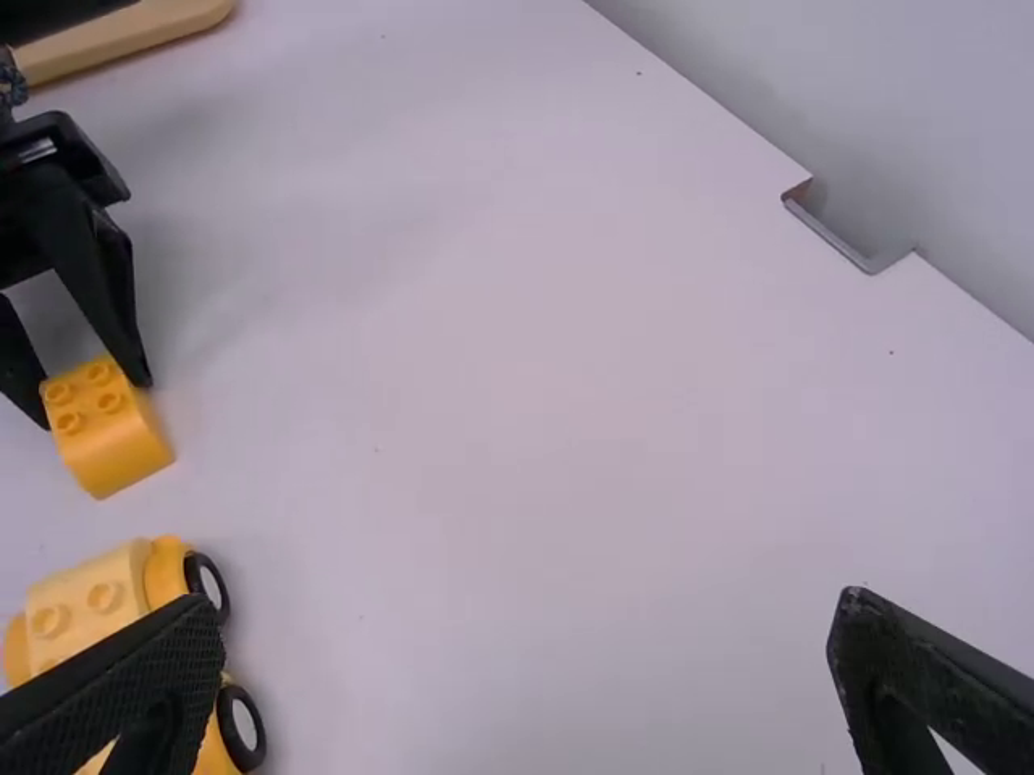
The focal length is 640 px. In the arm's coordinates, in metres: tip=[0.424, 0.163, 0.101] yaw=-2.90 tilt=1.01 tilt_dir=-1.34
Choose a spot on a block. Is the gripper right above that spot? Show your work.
Block: pixel (109, 436)
Going straight down, the gripper lands at: (524, 714)
Offset right in the picture ≈ -0.161 m
Offset up in the picture ≈ 0.095 m
Picture right, in the arm's axes = (cos(yaw), sin(yaw)) = (cos(-2.90), sin(-2.90)) = (-0.971, -0.239)
Picture up, in the arm's axes = (-sin(yaw), cos(yaw)) = (0.239, -0.971)
Move = offset right × picture right + offset up × picture up = -0.161 × (-0.971, -0.239) + 0.095 × (0.239, -0.971) = (0.179, -0.054) m
New position = tip + move = (0.424, 0.163) + (0.179, -0.054) = (0.603, 0.109) m
Distance to move = √(0.179² + (-0.054)²) = 0.187 m
Lined up (within 0.02 m)? 0.187 ≥ 0.02, so no
